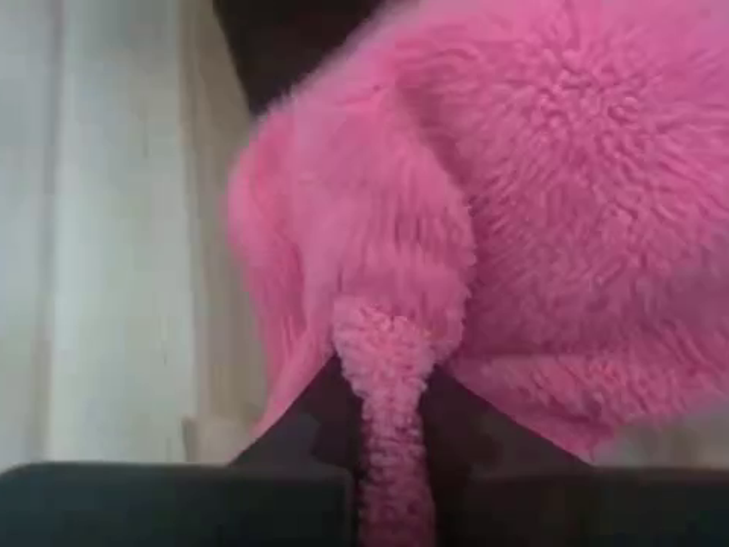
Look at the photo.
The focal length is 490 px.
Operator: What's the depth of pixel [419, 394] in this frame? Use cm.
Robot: Approximately 8.0 centimetres.
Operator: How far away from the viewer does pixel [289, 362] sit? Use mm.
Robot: 97 millimetres.
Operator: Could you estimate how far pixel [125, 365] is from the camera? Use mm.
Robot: Looks like 132 millimetres.
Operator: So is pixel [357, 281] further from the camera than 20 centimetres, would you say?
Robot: no
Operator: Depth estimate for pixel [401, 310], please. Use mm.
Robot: Depth: 87 millimetres.
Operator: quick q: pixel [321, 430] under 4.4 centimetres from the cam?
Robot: no
